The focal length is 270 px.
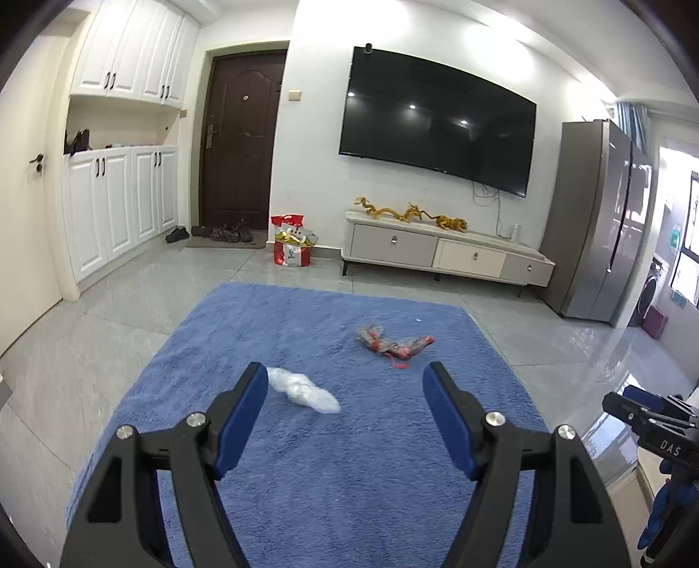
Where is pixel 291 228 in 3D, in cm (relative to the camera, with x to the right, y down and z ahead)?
(-37.9, -46.3, 181.6)

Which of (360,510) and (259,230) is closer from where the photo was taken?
(360,510)

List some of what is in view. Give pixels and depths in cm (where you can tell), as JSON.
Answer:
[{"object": "blue-covered bench", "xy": [306, 459], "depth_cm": 24.8}, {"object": "red-and-clear wrapper", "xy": [393, 343]}]

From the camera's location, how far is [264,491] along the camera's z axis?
0.674ft

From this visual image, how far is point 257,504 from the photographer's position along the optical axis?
190mm

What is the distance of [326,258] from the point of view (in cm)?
210.0

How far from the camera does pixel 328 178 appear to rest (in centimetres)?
183.1

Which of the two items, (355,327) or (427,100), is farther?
(427,100)

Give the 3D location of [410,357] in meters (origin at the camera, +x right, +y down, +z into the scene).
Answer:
(0.105, 0.102, 0.419)

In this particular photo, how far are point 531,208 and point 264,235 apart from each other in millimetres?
2478

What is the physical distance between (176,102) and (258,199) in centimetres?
138.9

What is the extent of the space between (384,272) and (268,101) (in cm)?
200.0

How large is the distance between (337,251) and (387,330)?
5.384ft

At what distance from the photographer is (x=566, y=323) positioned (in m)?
1.645

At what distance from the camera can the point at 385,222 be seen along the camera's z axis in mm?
1733

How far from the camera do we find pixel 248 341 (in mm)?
409

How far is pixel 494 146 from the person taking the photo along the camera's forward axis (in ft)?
5.292

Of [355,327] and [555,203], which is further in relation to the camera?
[555,203]
